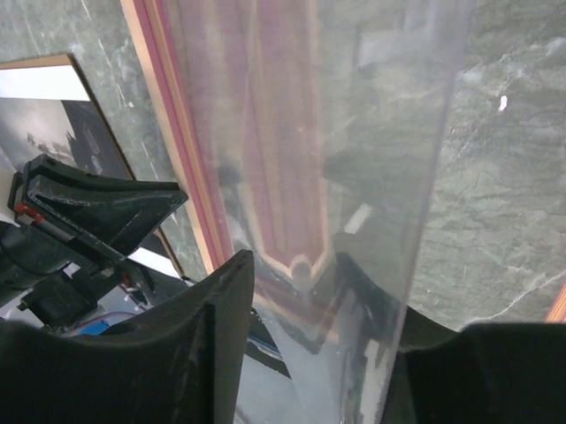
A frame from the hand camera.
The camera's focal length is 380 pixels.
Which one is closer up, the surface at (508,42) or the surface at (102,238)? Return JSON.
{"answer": "surface at (508,42)"}
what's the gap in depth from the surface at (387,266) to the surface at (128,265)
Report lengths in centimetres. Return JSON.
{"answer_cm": 35.4}
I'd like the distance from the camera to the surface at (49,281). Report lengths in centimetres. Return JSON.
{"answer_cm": 60.4}
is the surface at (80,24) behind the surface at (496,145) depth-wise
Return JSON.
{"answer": true}
